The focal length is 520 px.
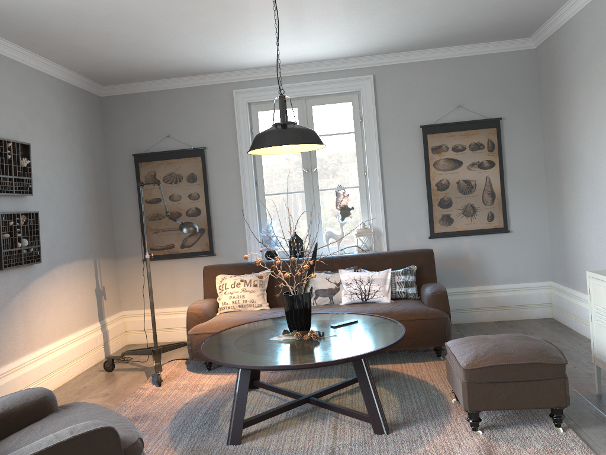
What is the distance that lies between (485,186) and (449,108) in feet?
2.81

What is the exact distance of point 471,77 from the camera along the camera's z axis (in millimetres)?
5210

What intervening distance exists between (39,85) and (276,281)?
2.65 metres

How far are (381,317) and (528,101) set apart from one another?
2.92m

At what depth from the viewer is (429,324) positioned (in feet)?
13.2

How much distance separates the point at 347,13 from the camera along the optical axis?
4.01m

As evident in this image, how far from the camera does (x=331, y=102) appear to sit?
5.39m

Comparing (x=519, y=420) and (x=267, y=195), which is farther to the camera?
(x=267, y=195)

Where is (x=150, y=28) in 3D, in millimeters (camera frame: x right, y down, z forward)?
(-1156, -1475, 3967)

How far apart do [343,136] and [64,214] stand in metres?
2.77

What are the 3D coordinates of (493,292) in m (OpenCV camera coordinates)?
(1.91, 0.69, 5.25)

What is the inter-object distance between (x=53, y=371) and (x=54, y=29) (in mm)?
2662

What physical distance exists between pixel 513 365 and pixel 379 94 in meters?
3.31

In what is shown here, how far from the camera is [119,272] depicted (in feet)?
18.5

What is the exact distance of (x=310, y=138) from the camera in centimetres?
314

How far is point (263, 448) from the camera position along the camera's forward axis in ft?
9.35

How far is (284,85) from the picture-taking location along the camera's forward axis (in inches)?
211

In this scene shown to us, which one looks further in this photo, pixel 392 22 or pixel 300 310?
pixel 392 22

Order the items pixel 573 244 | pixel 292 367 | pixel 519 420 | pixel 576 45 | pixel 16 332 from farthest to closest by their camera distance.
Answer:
pixel 573 244 > pixel 576 45 > pixel 16 332 > pixel 519 420 > pixel 292 367

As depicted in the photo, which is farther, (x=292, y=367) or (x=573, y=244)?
(x=573, y=244)

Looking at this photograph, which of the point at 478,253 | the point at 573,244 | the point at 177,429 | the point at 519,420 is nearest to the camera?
the point at 519,420

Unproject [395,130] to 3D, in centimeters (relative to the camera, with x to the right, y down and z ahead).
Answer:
(93, -95, 530)

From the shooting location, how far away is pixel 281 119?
127 inches
